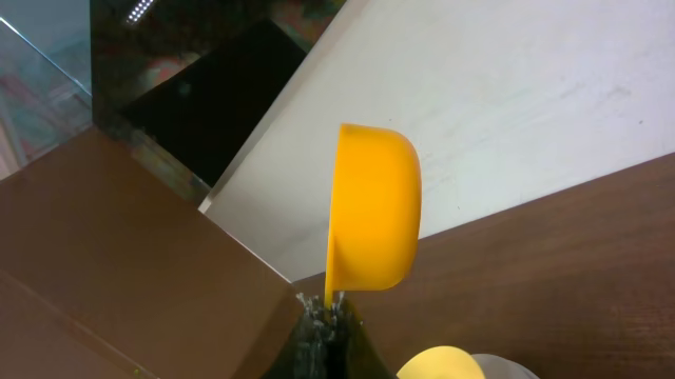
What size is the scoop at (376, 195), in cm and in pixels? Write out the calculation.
Physical size ≈ 5.5 cm
Edges: (369, 290), (382, 128)
Apparent size = √((382 − 369)² + (290 − 128)²) = 163 px
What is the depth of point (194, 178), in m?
1.106
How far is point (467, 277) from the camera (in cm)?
49.1
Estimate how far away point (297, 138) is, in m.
0.649
